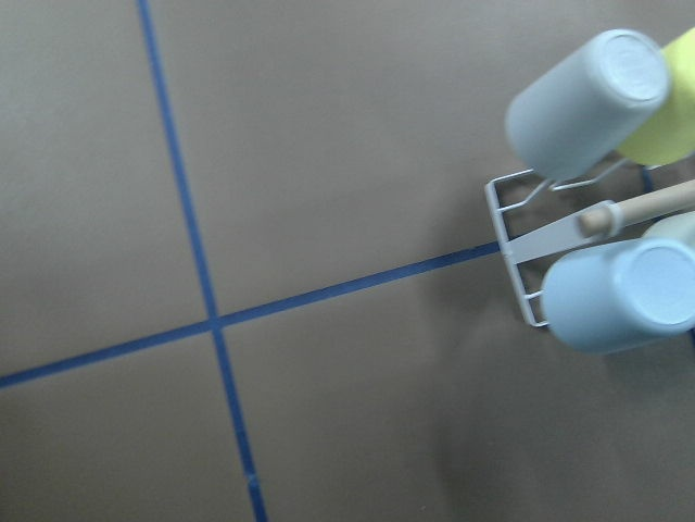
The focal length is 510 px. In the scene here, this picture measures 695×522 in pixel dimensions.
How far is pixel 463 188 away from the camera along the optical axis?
450 mm

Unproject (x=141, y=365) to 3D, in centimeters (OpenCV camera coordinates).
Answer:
(-18.0, 8.9, 44.0)

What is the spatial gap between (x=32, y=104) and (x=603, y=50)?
468mm

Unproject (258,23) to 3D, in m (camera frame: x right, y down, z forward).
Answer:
(-0.082, -0.221, 0.464)

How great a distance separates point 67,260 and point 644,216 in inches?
17.53

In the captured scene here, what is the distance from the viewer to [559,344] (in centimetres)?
43.9

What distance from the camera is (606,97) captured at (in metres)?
0.292

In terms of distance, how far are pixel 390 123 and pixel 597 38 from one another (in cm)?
19.2

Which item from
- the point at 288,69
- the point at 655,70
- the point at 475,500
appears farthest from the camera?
the point at 288,69

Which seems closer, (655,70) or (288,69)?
(655,70)

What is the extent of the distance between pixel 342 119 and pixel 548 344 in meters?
0.269

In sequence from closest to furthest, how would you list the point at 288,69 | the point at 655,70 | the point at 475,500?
the point at 655,70
the point at 475,500
the point at 288,69

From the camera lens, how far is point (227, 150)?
45.5 centimetres

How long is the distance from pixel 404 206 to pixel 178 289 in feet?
0.698

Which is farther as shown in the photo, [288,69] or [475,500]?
[288,69]

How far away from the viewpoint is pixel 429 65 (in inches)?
18.09

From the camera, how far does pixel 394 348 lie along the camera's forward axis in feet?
1.441

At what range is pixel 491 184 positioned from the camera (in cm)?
44.7

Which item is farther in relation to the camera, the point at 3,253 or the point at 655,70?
the point at 3,253

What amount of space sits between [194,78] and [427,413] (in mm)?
364

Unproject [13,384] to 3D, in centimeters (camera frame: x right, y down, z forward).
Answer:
(-29.2, 10.5, 43.9)

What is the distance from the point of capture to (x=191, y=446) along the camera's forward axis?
434 millimetres

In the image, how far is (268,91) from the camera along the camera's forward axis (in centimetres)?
45.9
